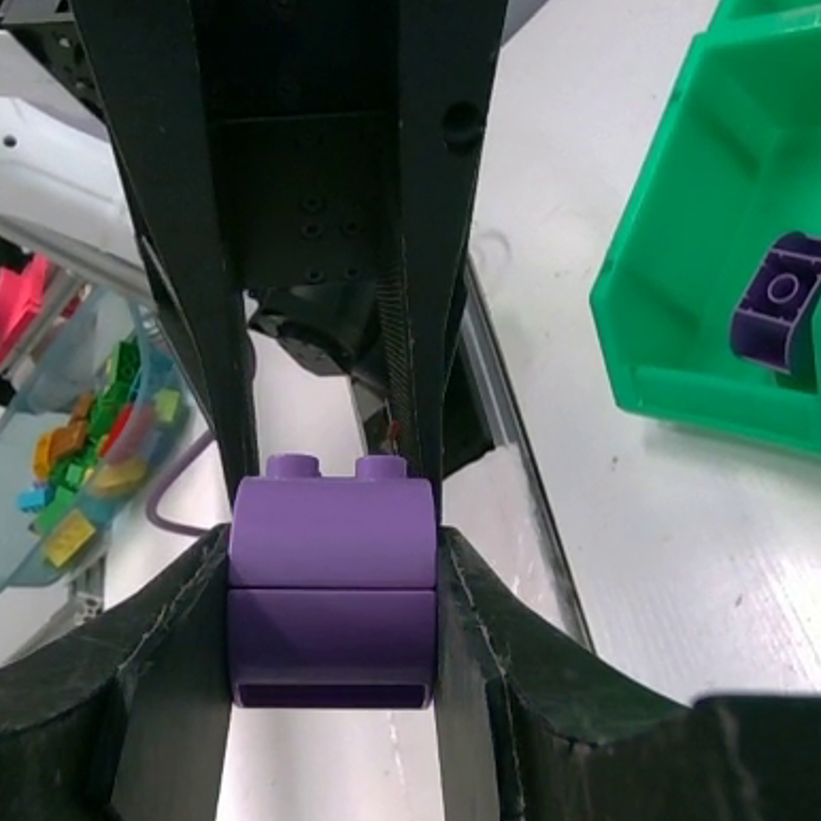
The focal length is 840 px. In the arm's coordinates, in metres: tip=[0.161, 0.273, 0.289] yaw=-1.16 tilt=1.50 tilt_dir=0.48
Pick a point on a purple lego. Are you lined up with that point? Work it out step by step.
Purple lego: at (768, 332)
Where the gripper would land if it went straight down: (337, 539)
Offset right in the picture ≈ 0.023 m
Offset up in the picture ≈ 0.172 m
Picture right, in the arm's axes = (cos(yaw), sin(yaw)) = (cos(-1.16), sin(-1.16)) = (0.399, -0.917)
Picture up, in the arm's axes = (-sin(yaw), cos(yaw)) = (0.917, 0.399)
Move = offset right × picture right + offset up × picture up = 0.023 × (0.399, -0.917) + 0.172 × (0.917, 0.399) = (0.167, 0.048) m
Goal = tip + move = (0.161, 0.273) + (0.167, 0.048) = (0.328, 0.321) m
Distance to move = √(0.167² + 0.048²) = 0.174 m
Lined up (within 0.02 m)? 0.174 ≥ 0.02, so no
